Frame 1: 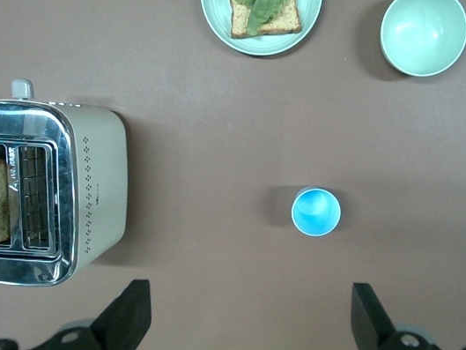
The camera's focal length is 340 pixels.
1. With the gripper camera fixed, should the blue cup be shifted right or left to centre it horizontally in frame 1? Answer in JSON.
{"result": "left"}
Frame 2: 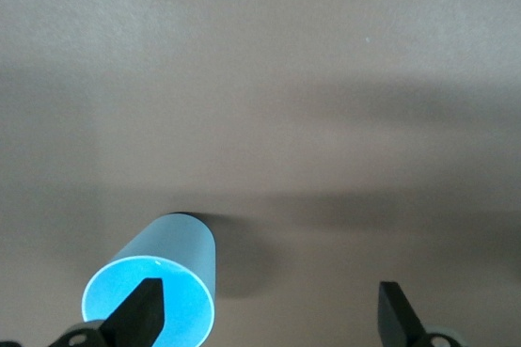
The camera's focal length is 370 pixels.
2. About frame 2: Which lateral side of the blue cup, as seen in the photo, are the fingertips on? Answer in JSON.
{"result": "right"}
